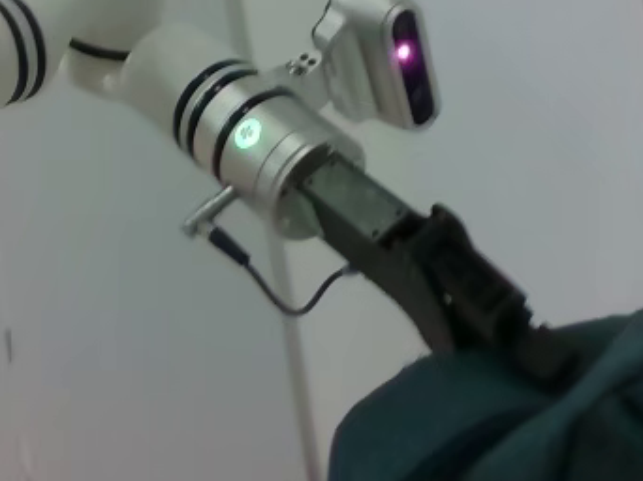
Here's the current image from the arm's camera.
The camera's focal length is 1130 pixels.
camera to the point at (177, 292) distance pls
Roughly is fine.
1.6 meters

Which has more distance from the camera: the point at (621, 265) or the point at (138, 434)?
the point at (138, 434)

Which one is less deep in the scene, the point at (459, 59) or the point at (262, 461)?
the point at (459, 59)

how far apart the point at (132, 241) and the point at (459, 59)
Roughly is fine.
0.7 meters

